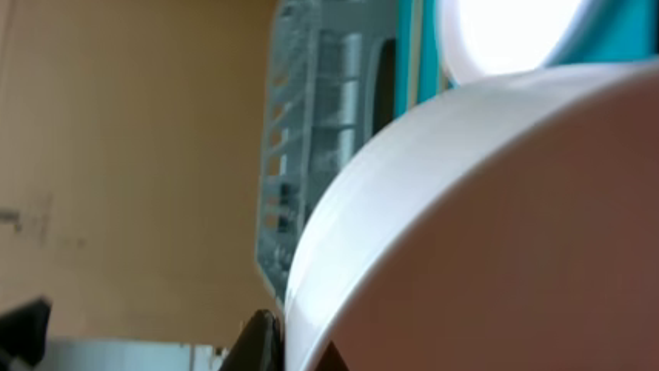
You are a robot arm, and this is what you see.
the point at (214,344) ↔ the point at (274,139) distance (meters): 0.452
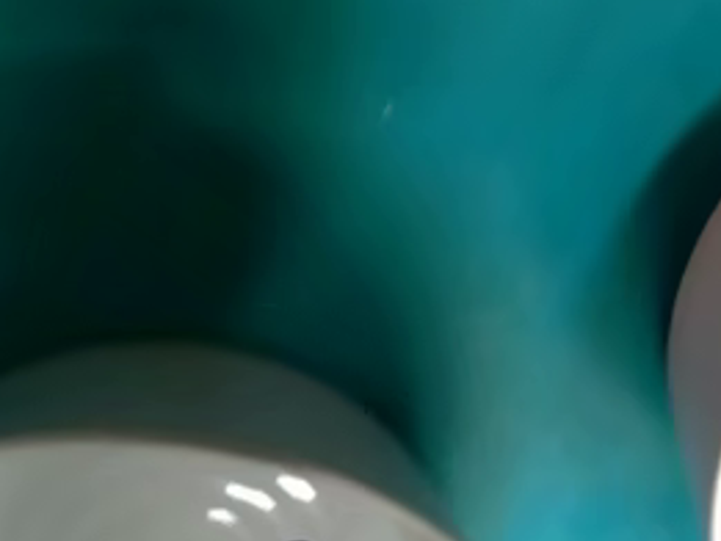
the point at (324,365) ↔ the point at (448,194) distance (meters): 0.037
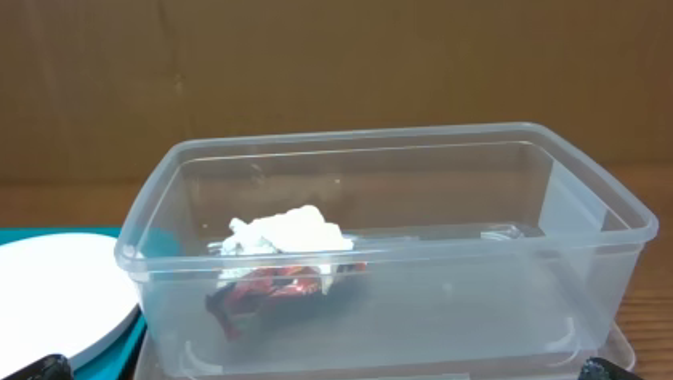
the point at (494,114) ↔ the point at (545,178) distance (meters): 0.197
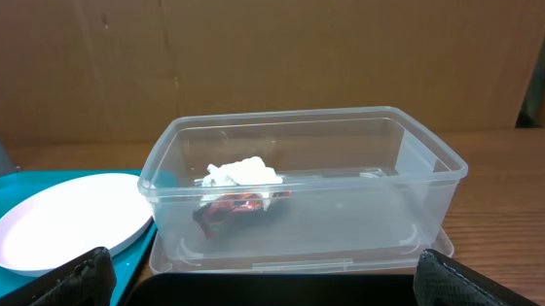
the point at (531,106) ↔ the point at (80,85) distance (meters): 0.881
